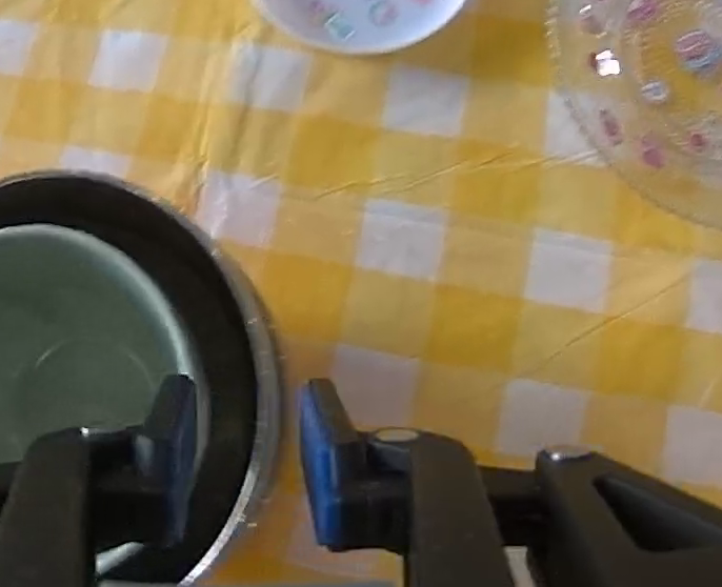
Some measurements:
What is the depth value of the surface at <268, 116>? [cm]
Answer: 30.3 cm from the camera.
Say the depth of the surface at <489, 45>. [cm]
Answer: About 30.6 cm from the camera.
What's the distance from my viewpoint to the surface at <588, 82>? [cm]
Answer: 29.3 cm from the camera.
Find the distance between the surface at <709, 335> and the surface at <268, 116>. [cm]
Answer: approx 19.2 cm
Tell me how far into the scene the surface at <31, 116> sits, measured from the camera. [cm]
Answer: Estimated at 30.8 cm.
What's the range from the camera to the surface at <709, 335>? [cm]
Answer: That's 28.2 cm.
